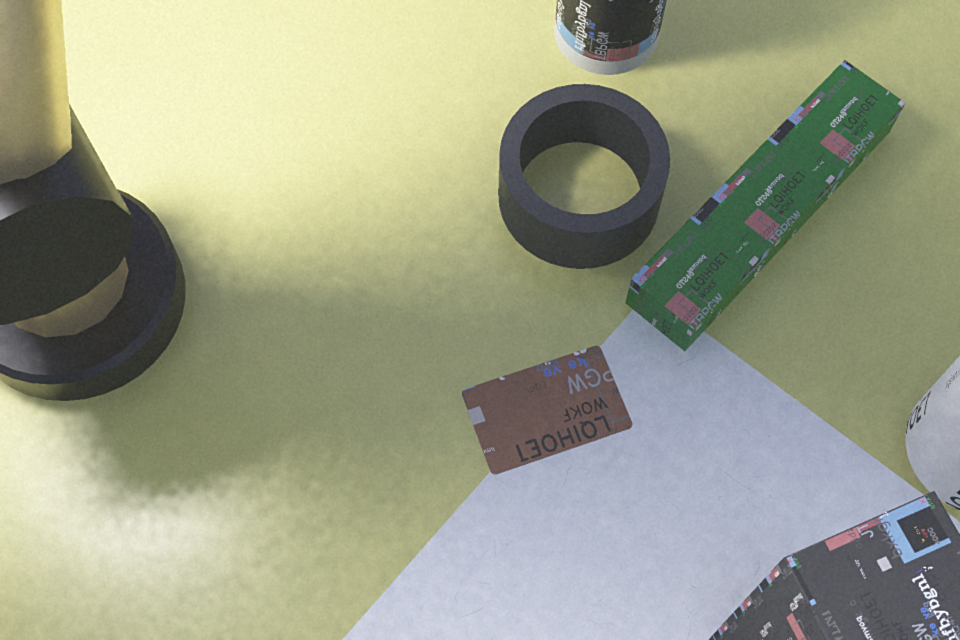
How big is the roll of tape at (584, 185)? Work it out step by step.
Real span ≈ 10.9 cm
Opposite edges: (584, 84), (584, 268)
Span in pixels = 268 - 84 = 184 px
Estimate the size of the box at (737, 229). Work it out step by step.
Real span ≈ 20.5 cm
Opposite edges: (650, 323), (875, 82)
Span in pixels = sqrt((875 - 650)^2 + (323 - 82)^2) = 330 px
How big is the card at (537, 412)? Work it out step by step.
Real span ≈ 8.6 cm
Opposite edges: (476, 433), (616, 385)
Span in pixels = sqrt((616 - 476)^2 + (433 - 385)^2) = 148 px
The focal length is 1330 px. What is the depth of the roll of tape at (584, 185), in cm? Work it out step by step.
Distance from the camera = focal length * real span / span in pixels = 1330 * 10.9 / 184 = 78.8 cm
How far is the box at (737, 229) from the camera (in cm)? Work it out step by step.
Distance from the camera = focal length * real span / span in pixels = 1330 * 20.5 / 330 = 82.6 cm
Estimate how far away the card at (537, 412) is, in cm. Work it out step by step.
Distance from the camera = focal length * real span / span in pixels = 1330 * 8.6 / 148 = 77.3 cm
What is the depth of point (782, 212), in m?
0.770
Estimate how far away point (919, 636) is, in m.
0.520
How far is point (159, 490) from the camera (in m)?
0.742
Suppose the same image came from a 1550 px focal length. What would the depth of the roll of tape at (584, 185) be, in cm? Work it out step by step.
Distance from the camera = focal length * real span / span in pixels = 1550 * 10.9 / 184 = 91.8 cm
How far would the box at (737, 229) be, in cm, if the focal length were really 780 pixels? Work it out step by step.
Distance from the camera = focal length * real span / span in pixels = 780 * 20.5 / 330 = 48.5 cm
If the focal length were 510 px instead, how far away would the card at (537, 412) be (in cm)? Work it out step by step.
Distance from the camera = focal length * real span / span in pixels = 510 * 8.6 / 148 = 29.6 cm
